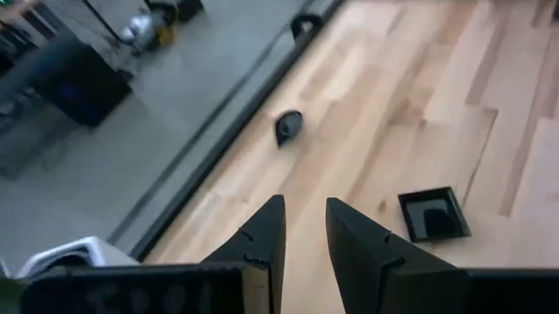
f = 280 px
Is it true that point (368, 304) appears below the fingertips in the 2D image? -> yes
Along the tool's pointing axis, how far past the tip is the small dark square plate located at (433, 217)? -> 7.4 in
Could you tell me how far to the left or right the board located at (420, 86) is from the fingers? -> 8.3 in right
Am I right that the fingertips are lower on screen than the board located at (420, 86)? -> yes
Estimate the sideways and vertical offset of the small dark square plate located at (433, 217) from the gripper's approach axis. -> 6.5 in right; 4.7 in down
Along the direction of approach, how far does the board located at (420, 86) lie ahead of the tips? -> 14.5 in
